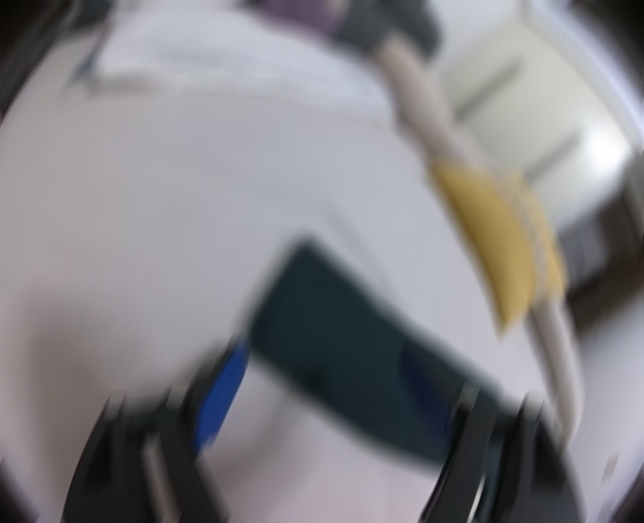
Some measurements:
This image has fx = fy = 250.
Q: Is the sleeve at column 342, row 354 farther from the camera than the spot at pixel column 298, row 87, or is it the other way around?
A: The spot at pixel column 298, row 87
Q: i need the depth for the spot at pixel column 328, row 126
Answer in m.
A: 0.376m
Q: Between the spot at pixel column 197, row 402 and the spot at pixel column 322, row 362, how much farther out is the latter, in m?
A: 0.095m
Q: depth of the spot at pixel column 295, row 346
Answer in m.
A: 0.158m
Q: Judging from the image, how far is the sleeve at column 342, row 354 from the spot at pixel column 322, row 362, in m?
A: 0.019m
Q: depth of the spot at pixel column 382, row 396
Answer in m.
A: 0.164m
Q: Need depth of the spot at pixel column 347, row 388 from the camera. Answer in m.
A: 0.161m
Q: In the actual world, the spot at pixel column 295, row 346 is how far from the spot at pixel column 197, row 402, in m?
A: 0.094m
